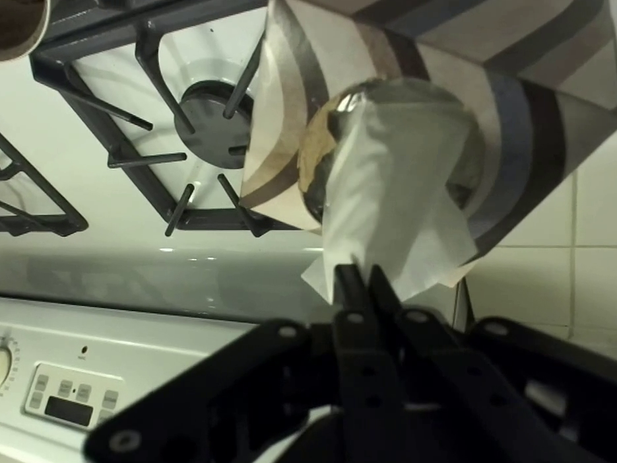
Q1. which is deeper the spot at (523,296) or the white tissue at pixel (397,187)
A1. The spot at (523,296).

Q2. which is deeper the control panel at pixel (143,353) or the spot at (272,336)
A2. The control panel at pixel (143,353).

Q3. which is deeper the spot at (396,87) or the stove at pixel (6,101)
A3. The stove at pixel (6,101).

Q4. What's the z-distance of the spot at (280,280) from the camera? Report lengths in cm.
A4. 56.1 centimeters.

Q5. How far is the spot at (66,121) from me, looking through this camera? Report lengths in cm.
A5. 46.0 centimeters.

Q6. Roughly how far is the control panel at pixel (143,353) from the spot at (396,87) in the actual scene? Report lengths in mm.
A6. 384 millimeters.

